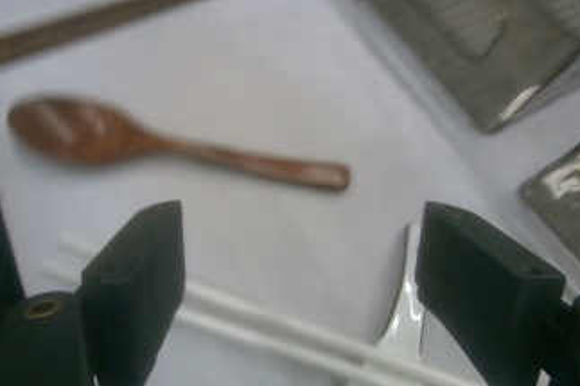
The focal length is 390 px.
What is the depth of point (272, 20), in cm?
27.0
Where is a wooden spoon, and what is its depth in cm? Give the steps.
Location: (79, 131)
Edge pixels: (9, 120), (349, 176)
Apparent size = √((349 − 9)² + (176 − 120)²) = 345 px
Physical size ≈ 18.0 cm
Distance from the camera = focal length × physical size ÷ apparent size = 390 × 18.0 ÷ 345 = 20.3 cm
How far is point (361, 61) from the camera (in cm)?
26.1
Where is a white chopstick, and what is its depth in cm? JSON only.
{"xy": [440, 381], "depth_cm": 18.1}
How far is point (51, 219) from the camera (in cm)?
19.9
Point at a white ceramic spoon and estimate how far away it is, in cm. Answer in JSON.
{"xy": [406, 347], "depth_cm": 18.5}
